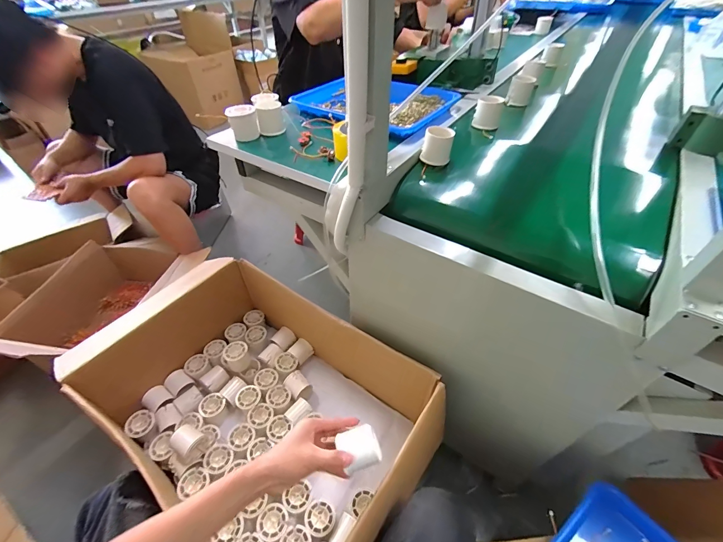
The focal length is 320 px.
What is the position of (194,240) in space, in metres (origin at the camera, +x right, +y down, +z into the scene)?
(-0.634, -0.117, 1.232)

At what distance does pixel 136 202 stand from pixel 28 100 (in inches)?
44.26

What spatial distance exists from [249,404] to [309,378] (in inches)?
6.29

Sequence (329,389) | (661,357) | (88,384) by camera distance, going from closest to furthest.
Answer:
(661,357), (88,384), (329,389)

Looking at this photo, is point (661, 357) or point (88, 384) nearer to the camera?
point (661, 357)

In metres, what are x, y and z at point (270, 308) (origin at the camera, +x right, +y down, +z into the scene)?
(-0.235, 0.097, 0.836)

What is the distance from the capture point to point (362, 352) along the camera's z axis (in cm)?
68.9

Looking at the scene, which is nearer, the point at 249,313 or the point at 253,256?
the point at 249,313

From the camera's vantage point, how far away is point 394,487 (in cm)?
51.4

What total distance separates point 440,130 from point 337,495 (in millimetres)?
741

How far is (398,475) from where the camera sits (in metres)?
0.504

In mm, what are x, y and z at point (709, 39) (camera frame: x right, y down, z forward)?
(1146, -763, 1069)

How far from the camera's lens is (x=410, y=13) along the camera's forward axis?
1.527 meters

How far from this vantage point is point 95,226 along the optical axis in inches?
54.91

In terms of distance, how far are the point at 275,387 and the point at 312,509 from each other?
0.264 m

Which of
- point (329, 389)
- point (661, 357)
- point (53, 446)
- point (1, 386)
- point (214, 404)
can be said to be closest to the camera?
point (661, 357)

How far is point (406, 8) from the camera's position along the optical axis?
4.988 feet

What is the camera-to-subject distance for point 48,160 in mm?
1184

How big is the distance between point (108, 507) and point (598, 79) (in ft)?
9.228

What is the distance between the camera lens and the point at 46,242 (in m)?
1.338

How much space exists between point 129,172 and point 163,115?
240 millimetres

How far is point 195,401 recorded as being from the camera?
755 millimetres

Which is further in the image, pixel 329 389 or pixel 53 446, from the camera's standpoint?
pixel 53 446
